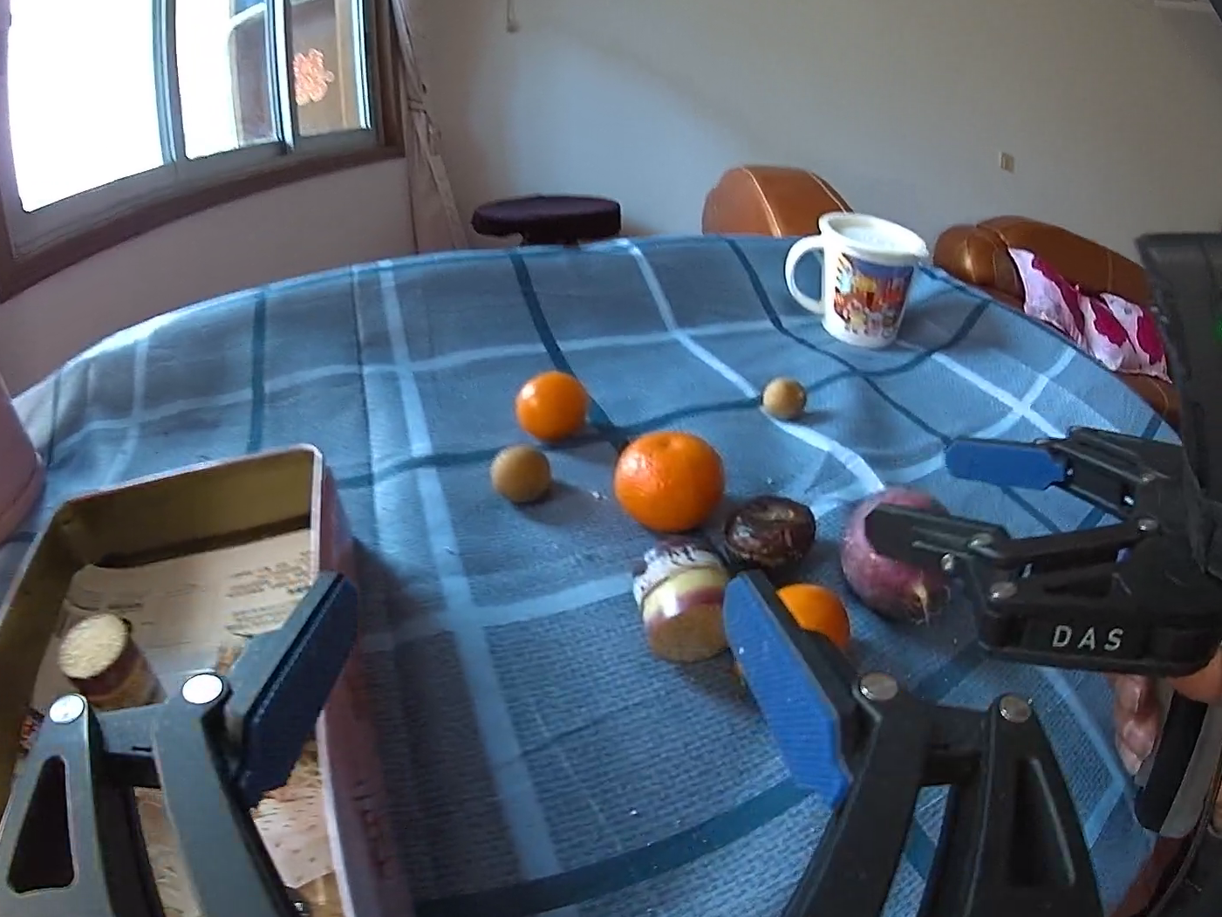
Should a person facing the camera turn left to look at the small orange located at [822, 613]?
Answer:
yes
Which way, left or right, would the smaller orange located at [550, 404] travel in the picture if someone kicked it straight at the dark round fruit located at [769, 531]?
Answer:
right
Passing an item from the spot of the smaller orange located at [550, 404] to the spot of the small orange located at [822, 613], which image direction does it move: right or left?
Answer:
right
